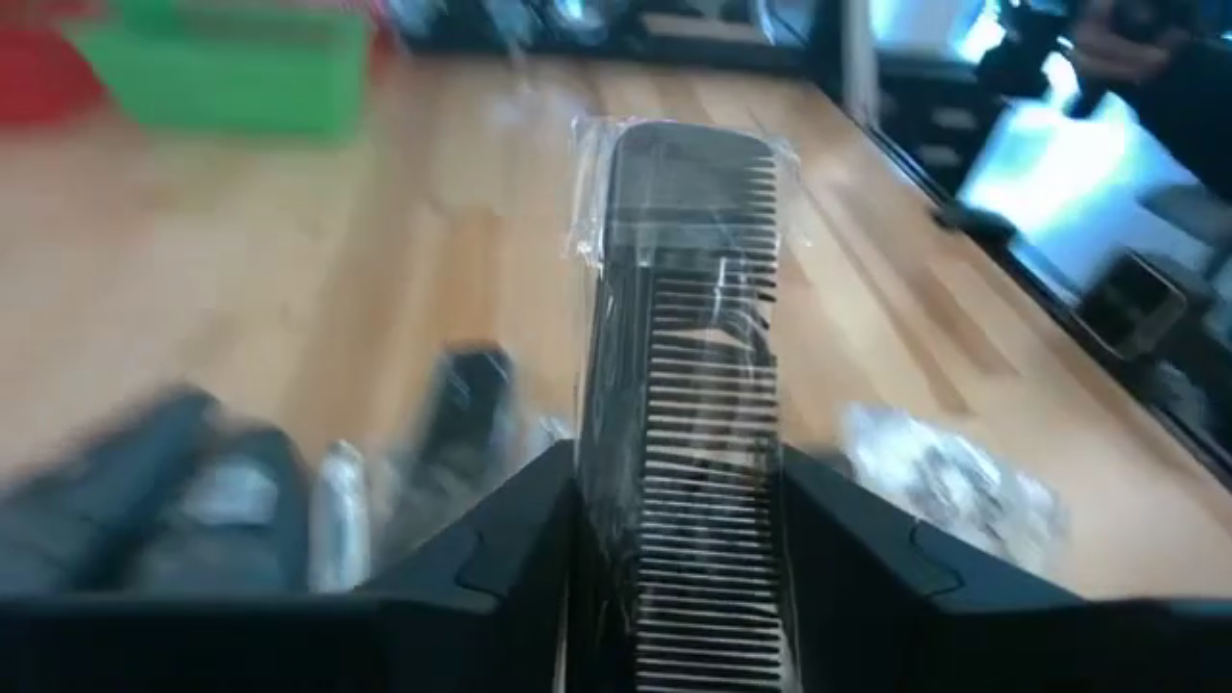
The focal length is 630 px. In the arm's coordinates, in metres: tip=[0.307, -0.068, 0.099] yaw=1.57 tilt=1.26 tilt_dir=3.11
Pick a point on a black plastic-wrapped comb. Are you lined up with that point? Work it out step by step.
Black plastic-wrapped comb: at (678, 580)
Where the gripper would land if lowered straight down: (677, 460)
Error right in the image: about -0.003 m
Error up in the image: about -0.026 m
Image right, in the arm's axes = (cos(yaw), sin(yaw)) = (cos(1.57), sin(1.57)) = (0.001, 1.000)
Image up, in the arm's axes = (-sin(yaw), cos(yaw)) = (-1.000, 0.001)
Move = error right * image right + error up * image up = -0.003 * (0.001, 1.000) + (-0.026) * (-1.000, 0.001) = (0.026, -0.003) m
Goal = tip + move = (0.307, -0.068) + (0.026, -0.003) = (0.333, -0.071) m
Length of the move = sqrt(0.026^2 + (-0.003)^2) = 0.026 m
Lined up (within 0.02 m)? 0.026 >= 0.02, so no
